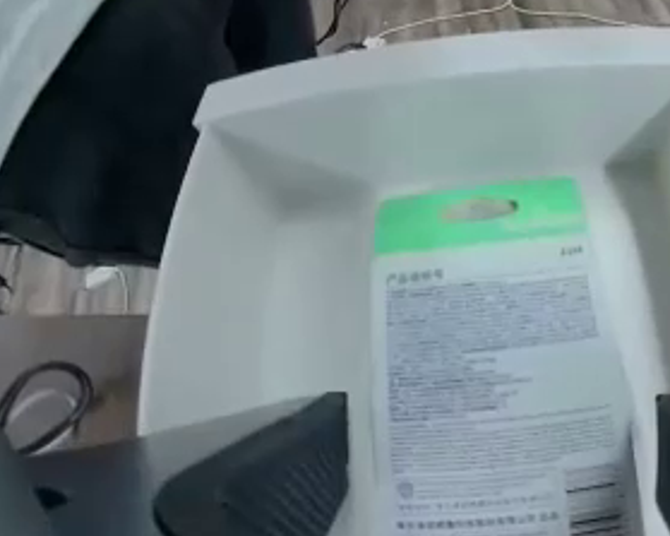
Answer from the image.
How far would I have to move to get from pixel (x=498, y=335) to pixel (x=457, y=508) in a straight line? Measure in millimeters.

approx. 44 mm

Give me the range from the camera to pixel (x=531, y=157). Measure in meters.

approx. 0.112 m

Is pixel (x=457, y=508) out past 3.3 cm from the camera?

yes

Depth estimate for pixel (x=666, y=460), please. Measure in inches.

approx. 2.1 in

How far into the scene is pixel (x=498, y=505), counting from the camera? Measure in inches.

approx. 2.9 in

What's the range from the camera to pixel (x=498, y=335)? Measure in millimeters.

approx. 85 mm

